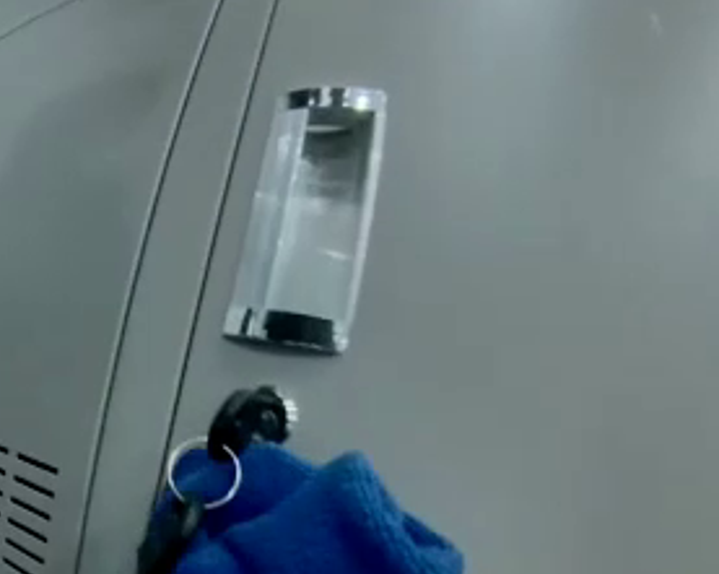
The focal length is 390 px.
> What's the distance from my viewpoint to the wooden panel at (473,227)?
can't see any wooden panel
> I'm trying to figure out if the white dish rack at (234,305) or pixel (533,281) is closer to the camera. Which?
not in this picture
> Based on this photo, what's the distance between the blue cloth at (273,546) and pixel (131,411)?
8.5 centimetres
